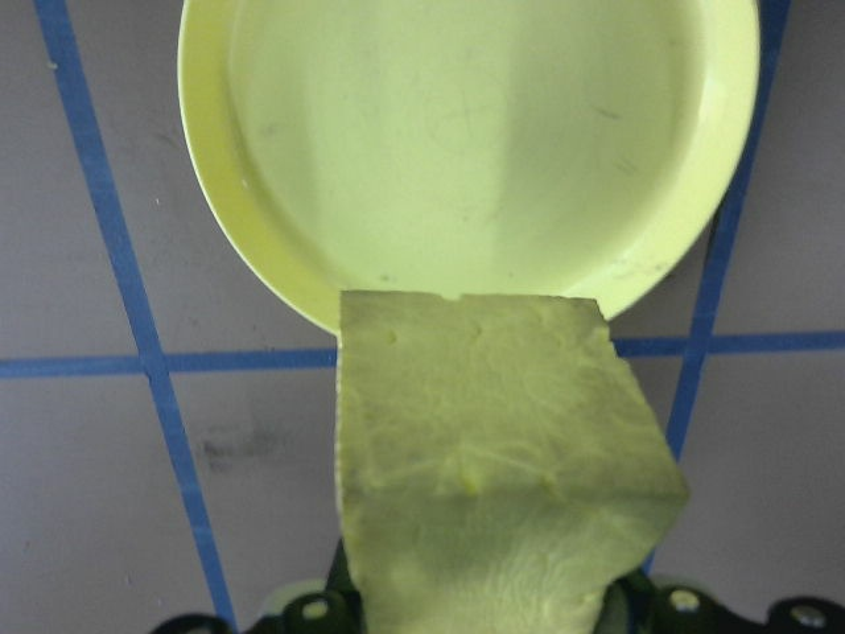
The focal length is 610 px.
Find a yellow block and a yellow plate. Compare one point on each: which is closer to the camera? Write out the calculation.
Yellow block: pixel (489, 449), depth: about 11.0 cm
Yellow plate: pixel (462, 132), depth: about 21.0 cm
Comparison: 11.0 < 21.0
Closer to the camera: yellow block
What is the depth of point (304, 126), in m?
0.206
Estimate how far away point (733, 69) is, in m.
0.194
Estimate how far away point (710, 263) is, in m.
0.239
